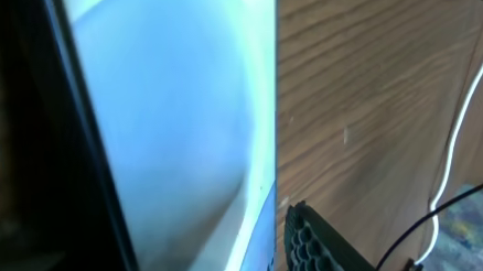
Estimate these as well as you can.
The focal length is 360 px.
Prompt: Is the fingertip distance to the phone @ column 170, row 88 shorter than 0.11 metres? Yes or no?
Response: Yes.

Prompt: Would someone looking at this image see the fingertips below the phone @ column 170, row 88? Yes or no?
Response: Yes.

